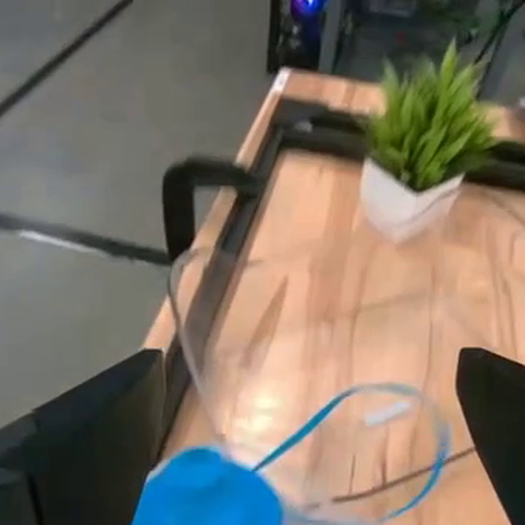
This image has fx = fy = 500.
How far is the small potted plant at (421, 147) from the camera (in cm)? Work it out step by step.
True span ≈ 12.2 cm
Opposite edges: (403, 78), (439, 214)
Span in the image = √((439 - 403)² + (214 - 78)²) = 141 px
Distance from the camera = focal length × true span / span in the image = 500 × 12.2 / 141 = 43.3 cm
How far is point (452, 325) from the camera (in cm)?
42.3
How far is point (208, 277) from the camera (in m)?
0.430
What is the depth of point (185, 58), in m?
2.509
